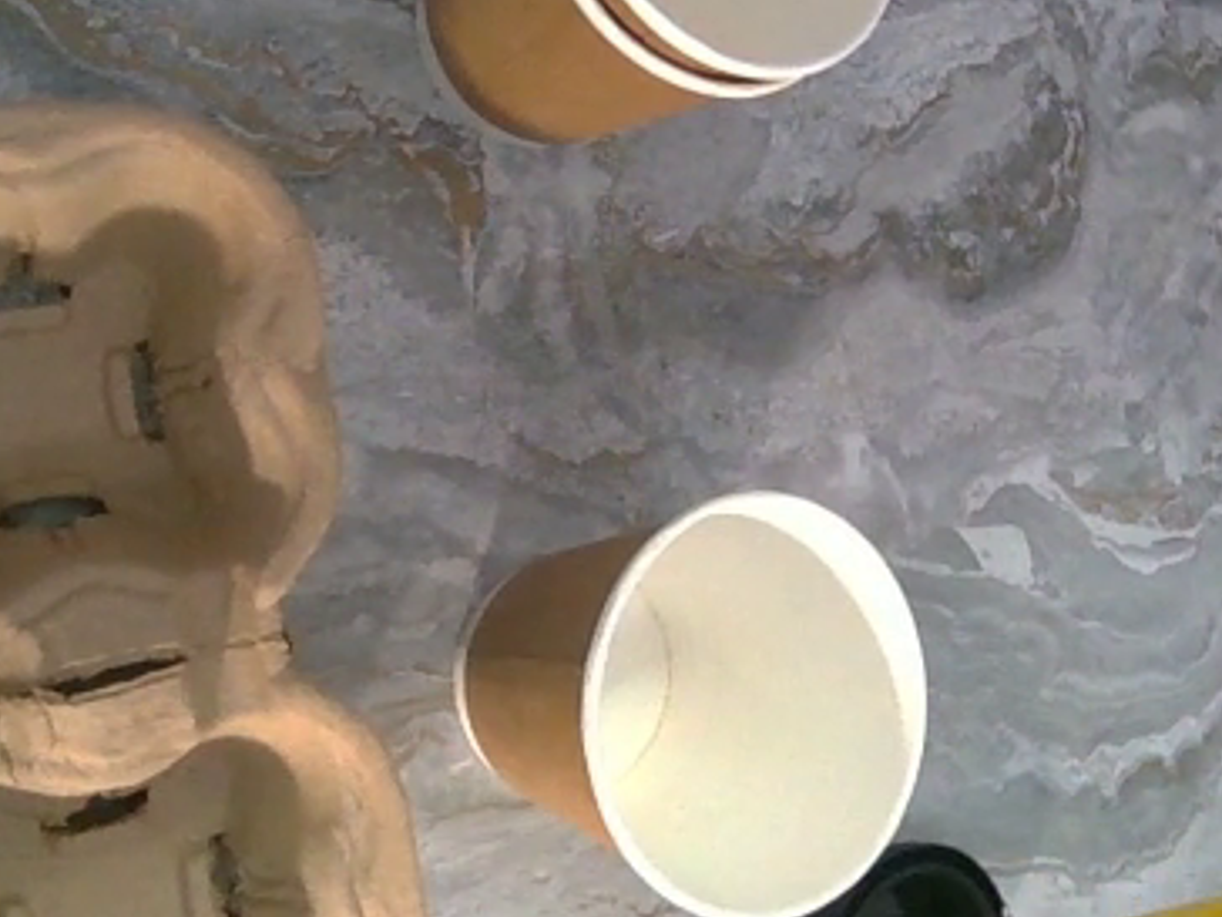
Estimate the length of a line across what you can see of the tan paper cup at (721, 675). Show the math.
Real size ~ 8.5 cm
Edge pixels: (605, 837), (835, 519)
Apparent size = sqrt((835 - 605)**2 + (837 - 519)**2) = 392 px
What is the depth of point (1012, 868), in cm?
42.9
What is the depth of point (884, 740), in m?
0.295
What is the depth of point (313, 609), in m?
0.319
